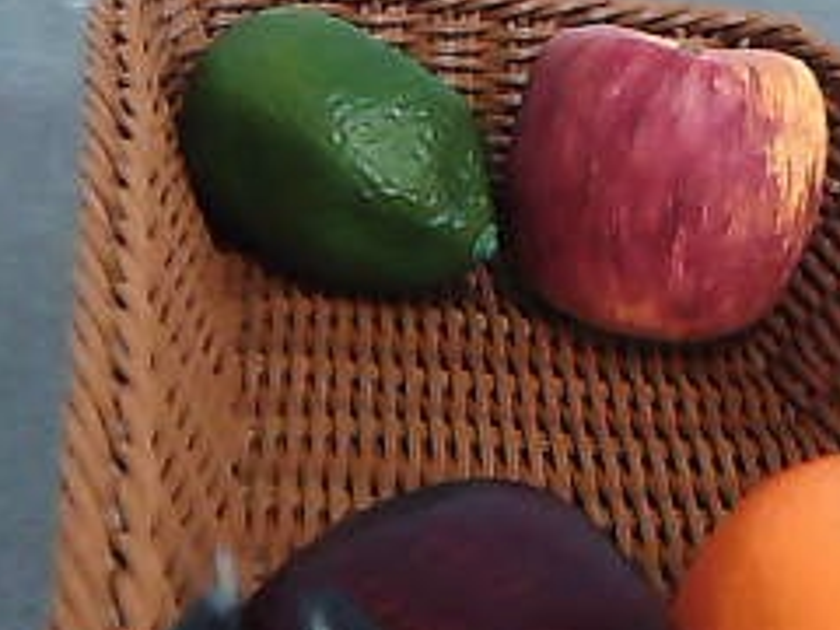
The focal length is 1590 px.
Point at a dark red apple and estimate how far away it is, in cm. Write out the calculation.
Pixel: (666, 166)
Edge pixels: (508, 162), (815, 210)
Apparent size = sqrt((815 - 508)^2 + (210 - 162)^2) = 311 px
Physical size: about 6.8 cm
Depth = focal length * physical size / apparent size = 1590 * 6.8 / 311 = 34.8 cm
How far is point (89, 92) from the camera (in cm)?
33.6
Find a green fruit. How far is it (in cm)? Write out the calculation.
Pixel: (330, 155)
Edge pixels: (194, 81), (496, 243)
Apparent size = sqrt((496 - 194)^2 + (243 - 81)^2) = 343 px
Physical size: about 7.9 cm
Depth = focal length * physical size / apparent size = 1590 * 7.9 / 343 = 36.6 cm
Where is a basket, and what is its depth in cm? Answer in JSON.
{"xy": [253, 404], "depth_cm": 33.7}
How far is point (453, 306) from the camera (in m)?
0.382
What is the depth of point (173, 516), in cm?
23.5
